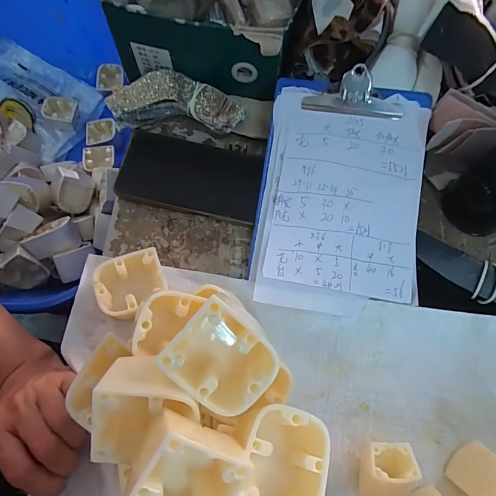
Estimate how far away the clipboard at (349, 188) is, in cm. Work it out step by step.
Edges: (319, 93), (319, 312)
True span ≈ 20.2 cm
Span in pixels = 312 − 93 = 219 px
Focal length ≈ 350 px
Distance = focal length × true span ÷ span in pixels = 350 × 20.2 ÷ 219 = 32.3 cm
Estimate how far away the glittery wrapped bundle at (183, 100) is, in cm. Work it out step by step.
Edges: (105, 102), (245, 110)
True span ≈ 14.7 cm
Span in pixels = √((245 − 105)² + (110 − 102)²) = 140 px
Distance = focal length × true span ÷ span in pixels = 350 × 14.7 ÷ 140 = 36.8 cm
